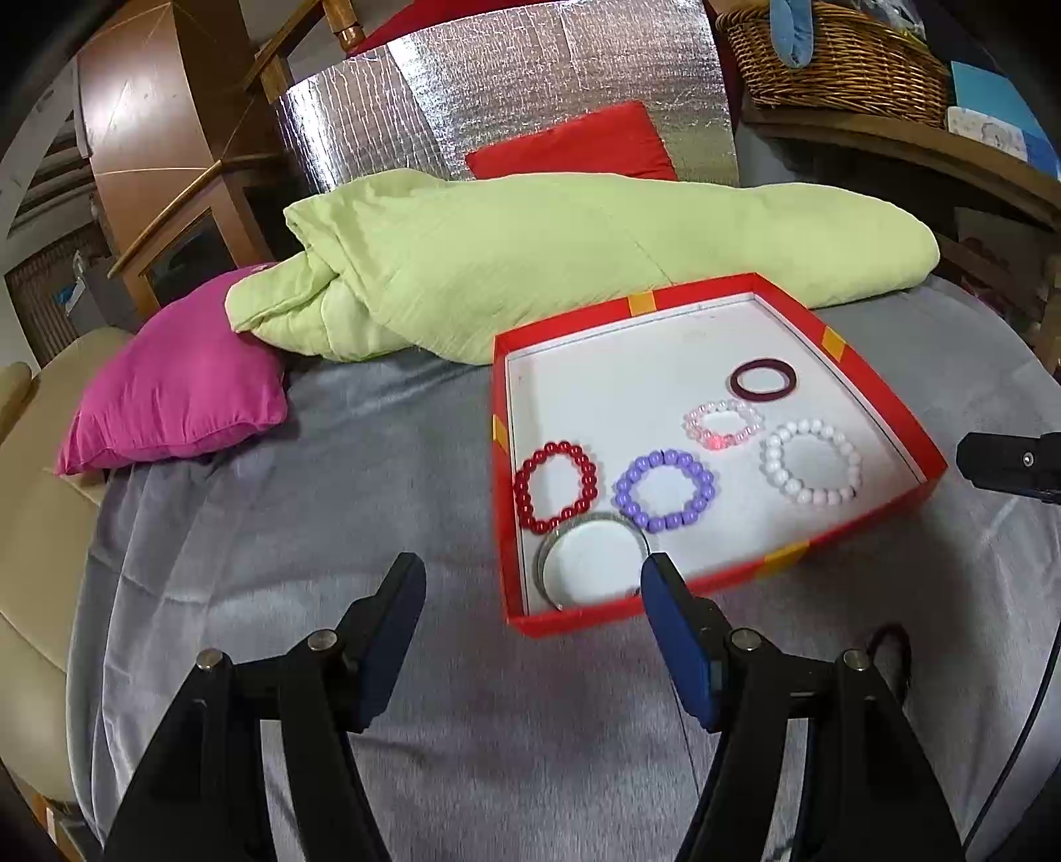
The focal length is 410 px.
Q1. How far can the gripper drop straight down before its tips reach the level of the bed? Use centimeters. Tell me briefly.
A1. The tool tip's height over the bed is 8.3 cm.

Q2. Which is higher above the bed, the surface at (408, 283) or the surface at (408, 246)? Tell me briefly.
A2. Of the surface at (408, 283) and the surface at (408, 246), the surface at (408, 246) is higher.

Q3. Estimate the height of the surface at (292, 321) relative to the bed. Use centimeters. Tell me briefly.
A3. The surface at (292, 321) is 12.0 cm above the bed.

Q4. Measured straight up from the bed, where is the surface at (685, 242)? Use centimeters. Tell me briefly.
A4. The surface at (685, 242) is 7.9 cm above the bed.

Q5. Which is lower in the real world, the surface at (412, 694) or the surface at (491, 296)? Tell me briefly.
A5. The one that's lower is the surface at (412, 694).

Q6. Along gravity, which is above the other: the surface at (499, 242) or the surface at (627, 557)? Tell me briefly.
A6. The one that's higher is the surface at (499, 242).

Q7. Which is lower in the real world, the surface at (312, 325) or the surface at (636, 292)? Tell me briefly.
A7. Of the surface at (312, 325) and the surface at (636, 292), the surface at (636, 292) is lower.

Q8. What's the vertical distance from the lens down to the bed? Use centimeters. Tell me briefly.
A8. The camera is 19.4 cm above the bed.

